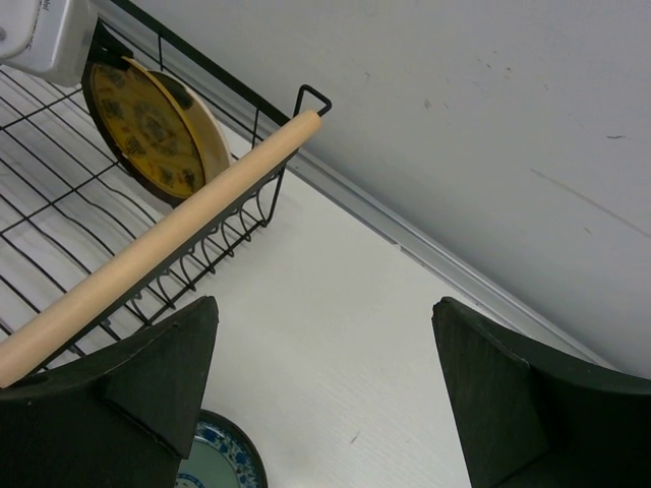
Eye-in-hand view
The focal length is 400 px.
Hit the round teal-grey blue-patterned plate at <225, 460> sideways toward the farthest side edge of the frame. Which way is that, left or right?
=> Right.
To set a cup down right next to the rack at <73, 208>, which side of the image should it go on, left or right?
=> Left.
